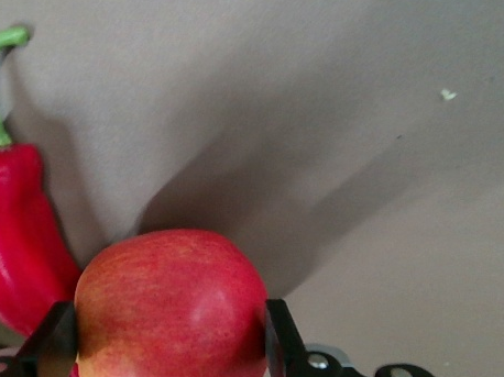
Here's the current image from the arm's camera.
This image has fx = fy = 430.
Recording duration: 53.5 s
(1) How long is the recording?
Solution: 53.5 s
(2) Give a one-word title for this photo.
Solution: Produce
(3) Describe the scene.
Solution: A red and yellow apple sits between the black jaws of a gripper at the bottom of the view. A red pepper with a green stem lies to the left on a plain greyish surface, with soft shadows stretching across it.
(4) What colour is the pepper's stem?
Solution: Bright green
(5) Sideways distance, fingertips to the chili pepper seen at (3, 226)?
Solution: Left by 0.064m.
